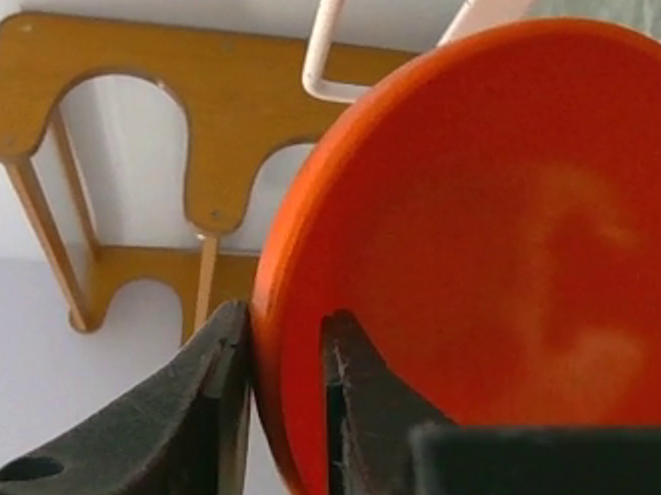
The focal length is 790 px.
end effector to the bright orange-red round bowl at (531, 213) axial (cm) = 3.5
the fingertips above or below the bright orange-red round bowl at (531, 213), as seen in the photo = below
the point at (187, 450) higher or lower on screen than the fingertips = lower
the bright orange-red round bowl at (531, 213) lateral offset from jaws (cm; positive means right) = +5.1
